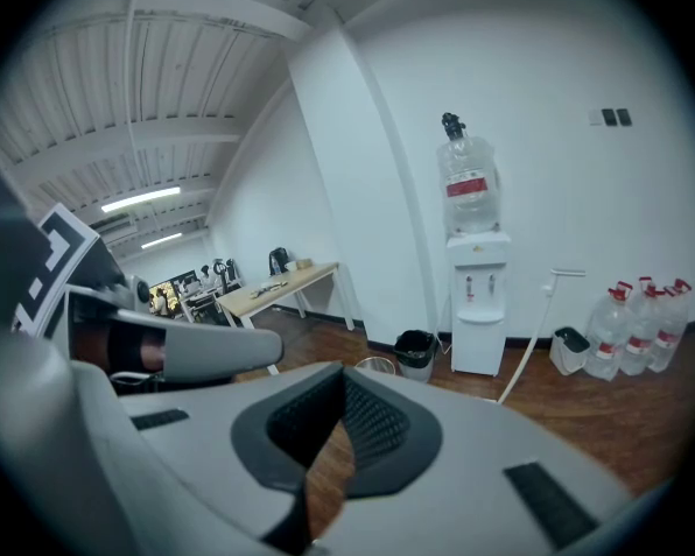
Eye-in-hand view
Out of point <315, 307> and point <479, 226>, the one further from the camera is point <315, 307>.
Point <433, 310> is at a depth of four feet.
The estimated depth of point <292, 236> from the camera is seven feet.
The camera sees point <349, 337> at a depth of six feet.
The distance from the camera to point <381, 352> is five feet.
